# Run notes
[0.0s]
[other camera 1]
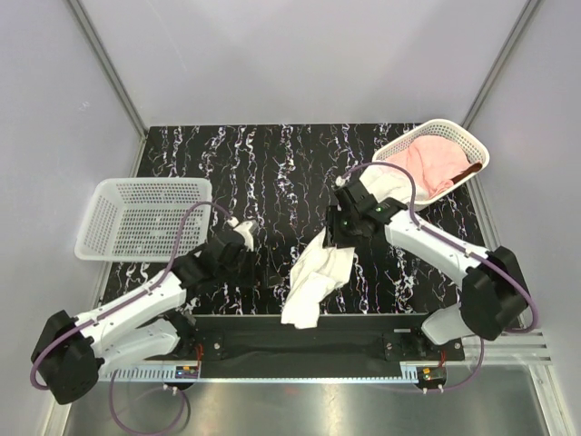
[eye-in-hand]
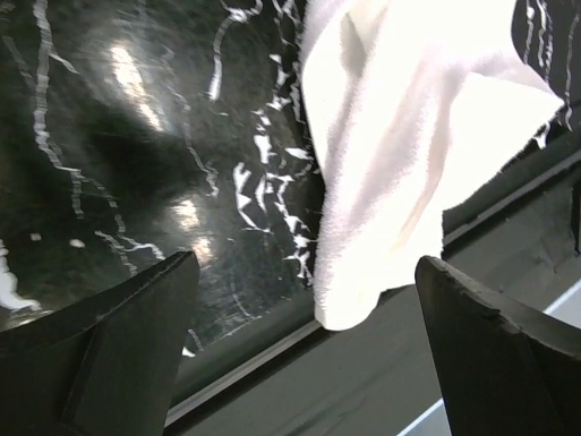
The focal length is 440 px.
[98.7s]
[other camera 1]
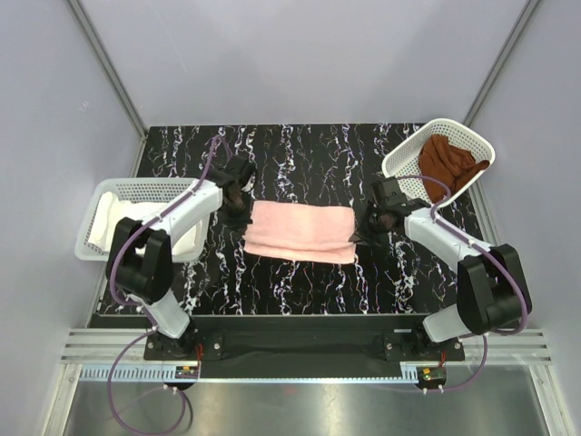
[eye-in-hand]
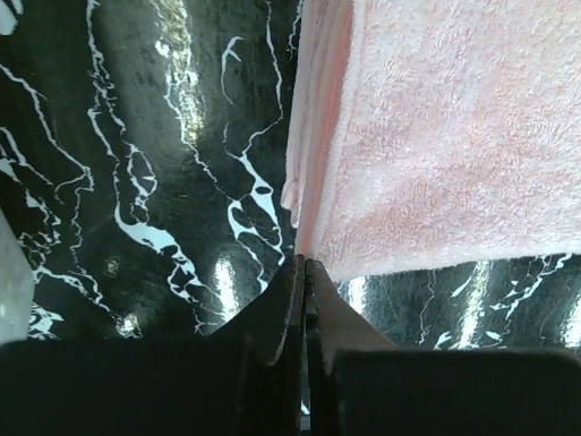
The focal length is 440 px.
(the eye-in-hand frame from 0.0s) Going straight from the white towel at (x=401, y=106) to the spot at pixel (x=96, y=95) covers 5 inches.
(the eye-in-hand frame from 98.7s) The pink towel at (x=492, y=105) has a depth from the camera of 7 inches.
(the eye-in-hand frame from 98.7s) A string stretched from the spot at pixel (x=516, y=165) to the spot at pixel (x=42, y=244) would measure 9 inches.
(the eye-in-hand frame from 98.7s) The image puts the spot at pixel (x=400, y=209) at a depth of 7 inches.
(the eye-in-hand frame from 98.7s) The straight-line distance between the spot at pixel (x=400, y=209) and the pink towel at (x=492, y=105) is 2 inches.
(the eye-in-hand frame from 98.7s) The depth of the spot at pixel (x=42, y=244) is 9 inches.
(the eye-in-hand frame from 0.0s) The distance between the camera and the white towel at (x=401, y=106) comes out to 8 inches.
